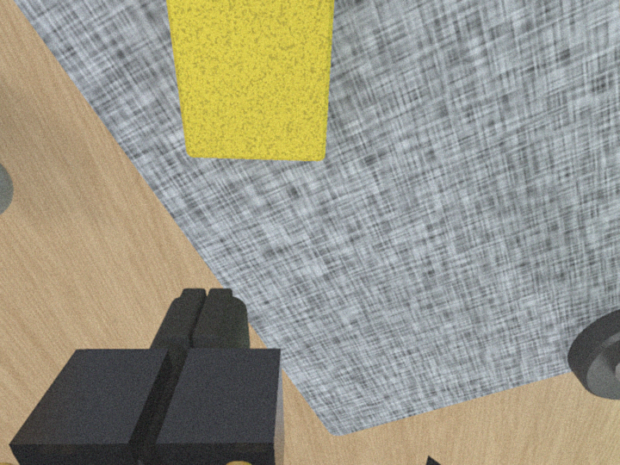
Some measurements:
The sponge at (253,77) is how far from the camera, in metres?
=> Roughly 0.173 m
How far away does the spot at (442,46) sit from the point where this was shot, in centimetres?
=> Roughly 19.3 cm
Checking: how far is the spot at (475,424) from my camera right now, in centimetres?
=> Roughly 35.8 cm
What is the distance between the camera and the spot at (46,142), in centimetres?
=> Roughly 21.6 cm
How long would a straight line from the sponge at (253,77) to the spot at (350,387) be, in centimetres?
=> Roughly 26.6 cm
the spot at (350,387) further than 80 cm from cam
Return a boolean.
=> False
